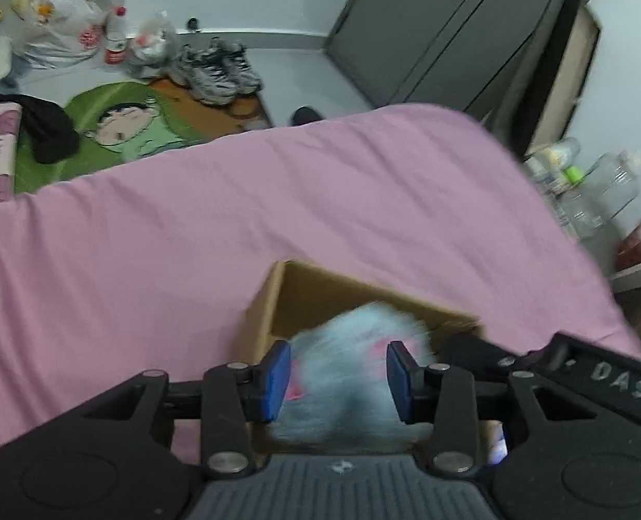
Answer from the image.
Q: Point to the box. It may not be in the frame, in which case answer "skip".
A: [304, 286]
Q: What is the depth value of the spot at pixel [441, 35]? In m, please.
A: about 1.126 m
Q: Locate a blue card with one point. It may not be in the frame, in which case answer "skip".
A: skip
